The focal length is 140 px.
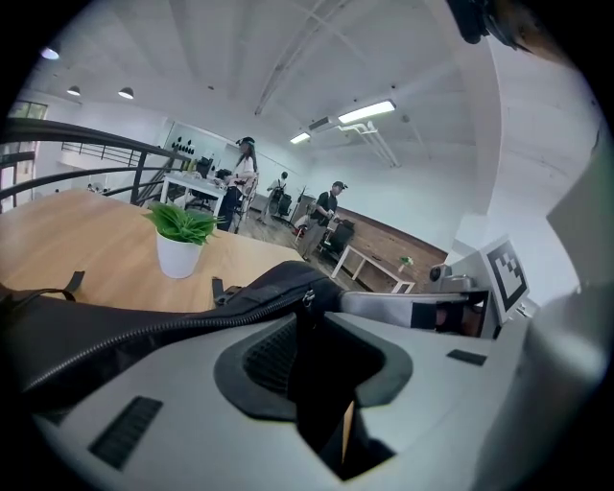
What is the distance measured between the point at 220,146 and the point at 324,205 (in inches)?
189.89

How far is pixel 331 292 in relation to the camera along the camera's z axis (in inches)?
4.92

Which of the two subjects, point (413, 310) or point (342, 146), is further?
point (342, 146)

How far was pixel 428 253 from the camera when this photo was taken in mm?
2010

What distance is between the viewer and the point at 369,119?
2252mm

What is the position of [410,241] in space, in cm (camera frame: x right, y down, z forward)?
(187.7, -3.9, 231.6)

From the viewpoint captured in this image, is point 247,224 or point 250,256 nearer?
point 250,256

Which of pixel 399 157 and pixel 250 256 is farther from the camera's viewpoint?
pixel 399 157

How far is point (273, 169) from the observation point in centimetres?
494.9

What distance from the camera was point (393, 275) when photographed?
185.2 centimetres

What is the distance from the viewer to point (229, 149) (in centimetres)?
431.8

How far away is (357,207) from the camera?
3420 mm

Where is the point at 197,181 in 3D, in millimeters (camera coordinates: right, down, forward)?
(-1476, -829, 1578)

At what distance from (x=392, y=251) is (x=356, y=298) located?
292.1 cm

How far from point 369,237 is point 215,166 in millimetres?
5678

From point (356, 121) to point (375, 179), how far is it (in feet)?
4.64

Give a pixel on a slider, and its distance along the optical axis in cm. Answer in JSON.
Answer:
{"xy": [305, 299], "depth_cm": 10.6}

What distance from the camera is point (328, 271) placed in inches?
113.60
